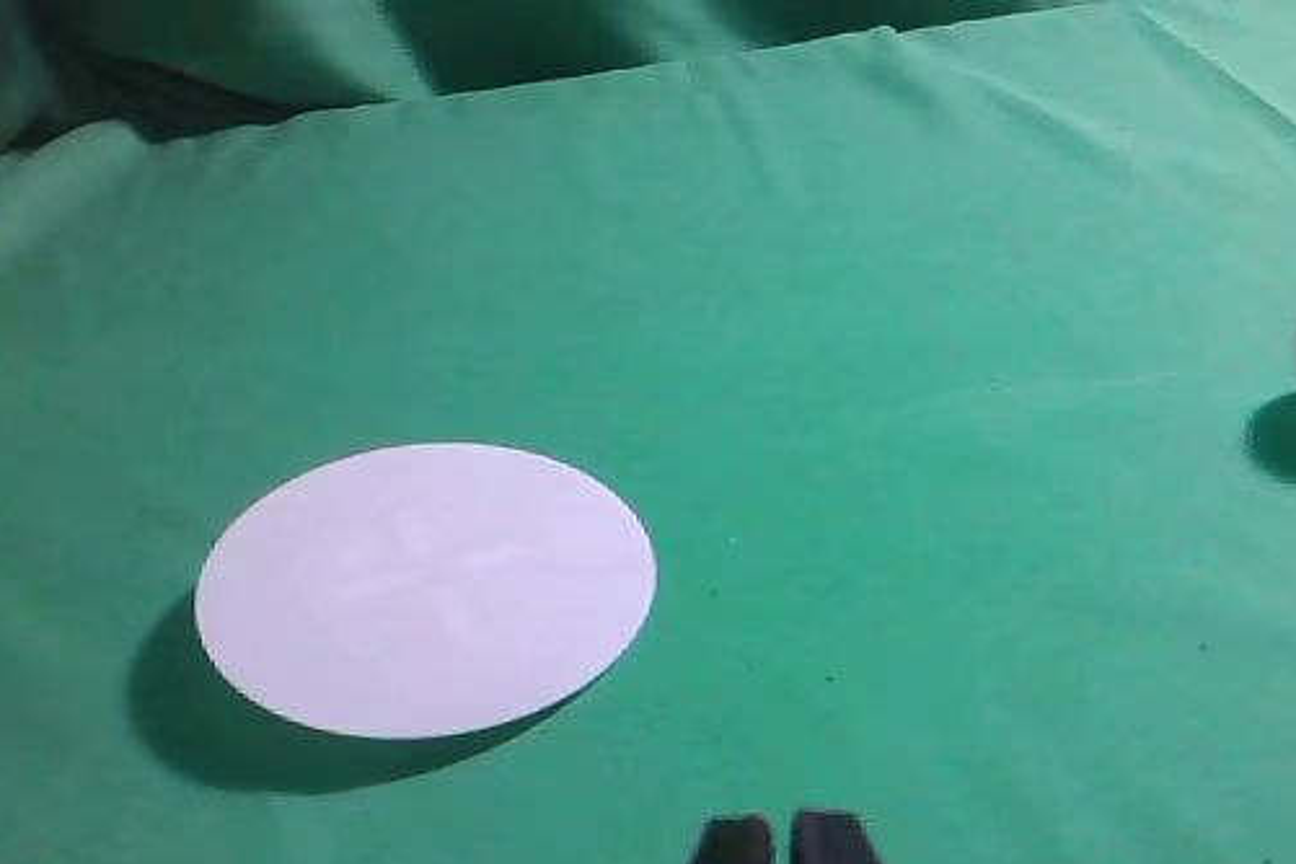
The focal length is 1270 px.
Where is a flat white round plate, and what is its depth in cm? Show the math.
Location: (430, 583)
Opposite edges: (195, 591), (653, 591)
Size in pixels = 653 - 195 = 458 px
Real size ≈ 11.9 cm
Depth = focal length * real size / size in pixels = 1270 * 11.9 / 458 = 33.0 cm
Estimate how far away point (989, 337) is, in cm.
43.5
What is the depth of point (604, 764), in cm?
29.9
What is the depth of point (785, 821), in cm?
28.3
